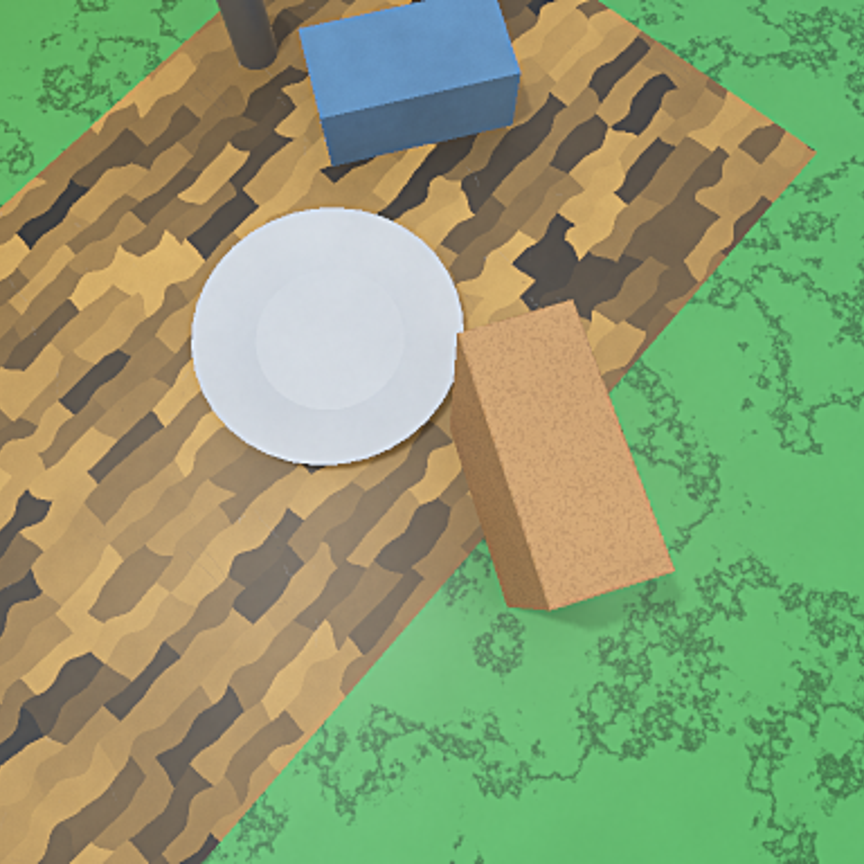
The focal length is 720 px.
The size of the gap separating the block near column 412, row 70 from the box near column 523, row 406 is 18 cm.
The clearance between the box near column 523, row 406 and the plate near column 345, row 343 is 1 cm.
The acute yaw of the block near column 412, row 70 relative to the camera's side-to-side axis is 14°.
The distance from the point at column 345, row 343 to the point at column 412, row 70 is 16 cm.
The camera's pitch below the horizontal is 77°.
